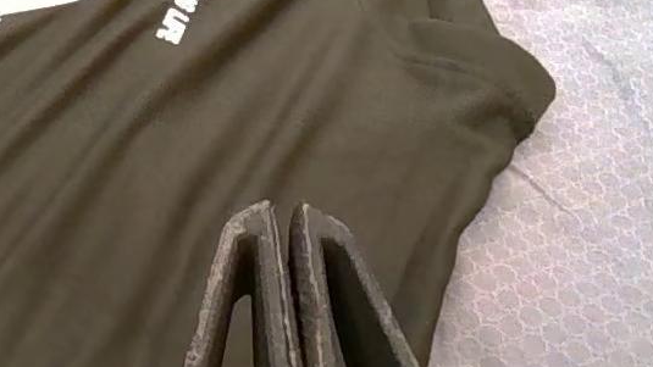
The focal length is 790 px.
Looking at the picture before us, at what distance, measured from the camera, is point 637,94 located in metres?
0.304

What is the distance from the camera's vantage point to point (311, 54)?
0.285m

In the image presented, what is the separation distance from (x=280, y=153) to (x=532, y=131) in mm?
90

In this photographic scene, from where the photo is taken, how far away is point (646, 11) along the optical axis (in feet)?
1.102

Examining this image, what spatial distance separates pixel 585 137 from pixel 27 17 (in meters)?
0.202

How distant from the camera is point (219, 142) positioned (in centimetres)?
25.9

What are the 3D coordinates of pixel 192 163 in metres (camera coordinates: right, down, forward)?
(-0.044, -0.006, 0.255)

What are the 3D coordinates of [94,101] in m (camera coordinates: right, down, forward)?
(-0.079, -0.028, 0.262)

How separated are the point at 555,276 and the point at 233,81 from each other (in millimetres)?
124

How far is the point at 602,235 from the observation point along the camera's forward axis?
0.888 ft

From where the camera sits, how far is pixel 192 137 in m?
0.259

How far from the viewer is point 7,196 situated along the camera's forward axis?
242mm

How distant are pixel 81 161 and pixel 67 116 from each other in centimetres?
2.1

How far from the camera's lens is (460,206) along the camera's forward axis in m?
0.262

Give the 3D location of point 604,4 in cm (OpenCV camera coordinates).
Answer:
(10.8, -7.0, 33.6)

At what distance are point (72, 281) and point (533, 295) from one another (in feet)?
0.477

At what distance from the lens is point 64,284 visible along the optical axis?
9.21 inches

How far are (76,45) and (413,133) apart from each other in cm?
12.1
